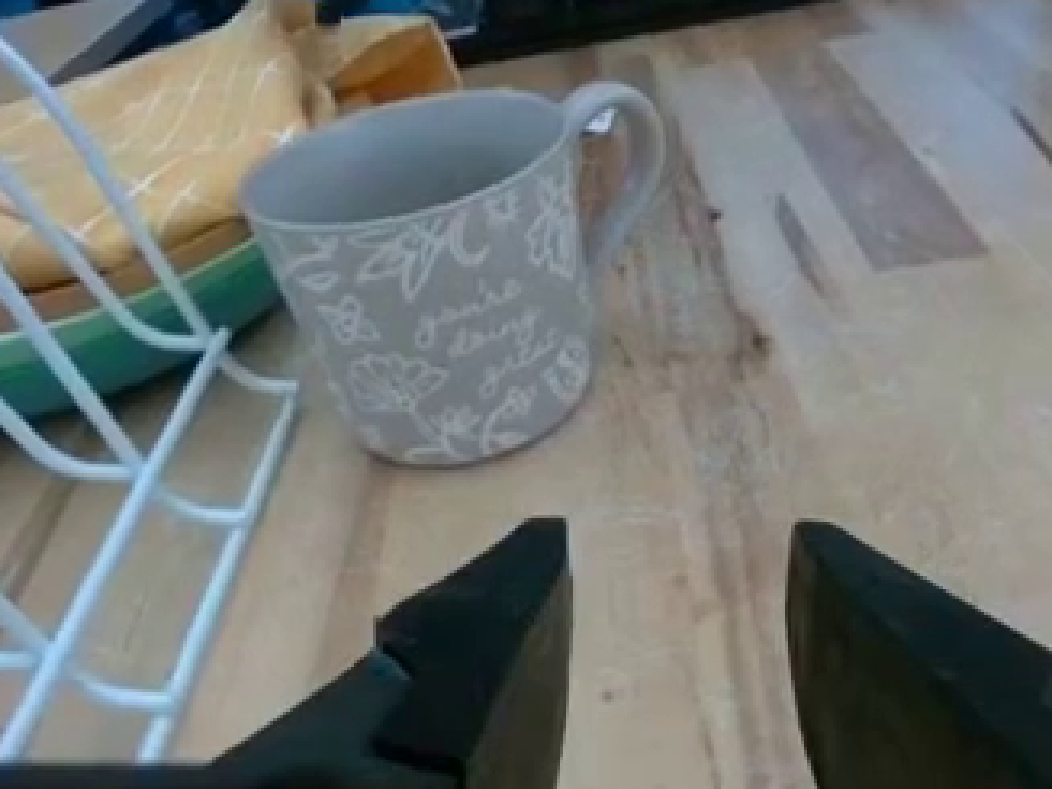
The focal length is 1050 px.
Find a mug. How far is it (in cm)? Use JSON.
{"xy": [452, 288], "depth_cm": 29.5}
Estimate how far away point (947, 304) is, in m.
0.361
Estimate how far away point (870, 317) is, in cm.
36.4
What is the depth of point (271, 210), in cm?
32.9
